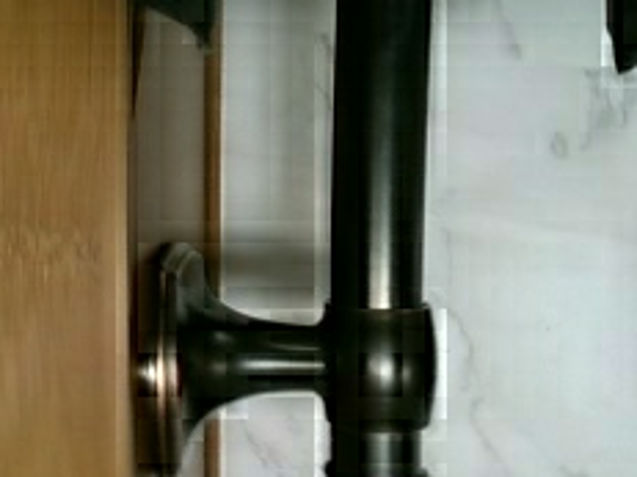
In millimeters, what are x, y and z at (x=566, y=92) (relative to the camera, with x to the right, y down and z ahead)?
(76, -45, 271)

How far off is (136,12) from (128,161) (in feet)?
0.090

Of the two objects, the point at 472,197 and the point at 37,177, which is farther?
the point at 472,197

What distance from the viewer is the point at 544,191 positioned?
27.4 centimetres

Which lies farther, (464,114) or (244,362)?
(464,114)

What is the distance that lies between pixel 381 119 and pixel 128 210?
6.7 cm

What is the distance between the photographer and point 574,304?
27.7 centimetres

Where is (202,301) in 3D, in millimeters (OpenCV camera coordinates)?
(-26, 15, 193)

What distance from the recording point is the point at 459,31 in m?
0.270

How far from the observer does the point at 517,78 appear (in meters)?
0.271

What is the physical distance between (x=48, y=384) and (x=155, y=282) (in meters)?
0.032

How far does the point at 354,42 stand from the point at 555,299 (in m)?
0.125

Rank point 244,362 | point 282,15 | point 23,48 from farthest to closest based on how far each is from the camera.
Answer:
point 282,15 → point 244,362 → point 23,48

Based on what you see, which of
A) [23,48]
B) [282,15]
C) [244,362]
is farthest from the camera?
[282,15]

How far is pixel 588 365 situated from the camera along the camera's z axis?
0.279m

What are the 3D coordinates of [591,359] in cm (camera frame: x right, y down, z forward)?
(8.4, 3.8, 27.9)

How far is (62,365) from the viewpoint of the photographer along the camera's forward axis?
15.1cm

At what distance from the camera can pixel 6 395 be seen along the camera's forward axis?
152 mm

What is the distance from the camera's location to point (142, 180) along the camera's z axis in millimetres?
160

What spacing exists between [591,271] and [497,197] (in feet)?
0.120

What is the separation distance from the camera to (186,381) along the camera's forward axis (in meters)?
0.182

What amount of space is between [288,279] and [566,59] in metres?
0.110

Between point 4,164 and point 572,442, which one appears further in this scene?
point 572,442
